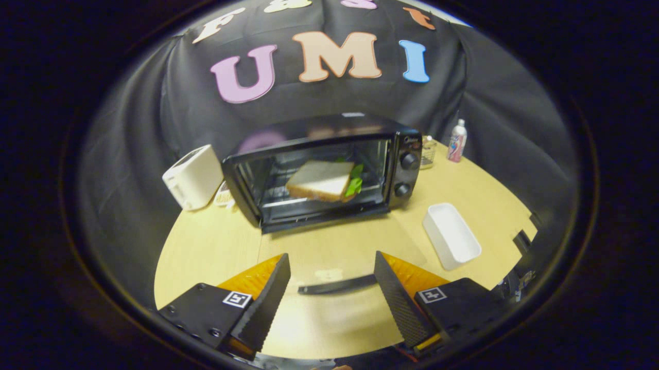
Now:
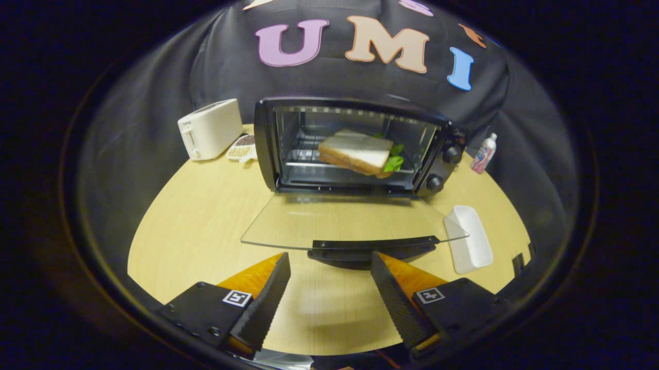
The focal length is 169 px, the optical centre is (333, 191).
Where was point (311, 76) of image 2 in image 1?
[272, 108]
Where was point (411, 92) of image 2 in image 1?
[370, 100]
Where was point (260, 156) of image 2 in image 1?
[239, 204]
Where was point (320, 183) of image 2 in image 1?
[297, 215]
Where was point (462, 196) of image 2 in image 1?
[439, 192]
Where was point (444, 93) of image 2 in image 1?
[404, 92]
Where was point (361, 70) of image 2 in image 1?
[318, 90]
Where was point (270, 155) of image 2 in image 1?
[246, 203]
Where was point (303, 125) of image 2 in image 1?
[274, 161]
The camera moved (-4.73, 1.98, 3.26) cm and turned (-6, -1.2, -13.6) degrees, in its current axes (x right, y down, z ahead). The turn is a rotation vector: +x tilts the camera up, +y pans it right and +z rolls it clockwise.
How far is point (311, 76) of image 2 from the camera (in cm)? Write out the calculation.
Same point in image 1: (272, 108)
Lens distortion: too large to triangulate
Estimated depth ≈ 51.6 cm
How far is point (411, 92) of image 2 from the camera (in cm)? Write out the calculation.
Same point in image 1: (370, 100)
Lens distortion: too large to triangulate
Estimated depth ≈ 54.8 cm
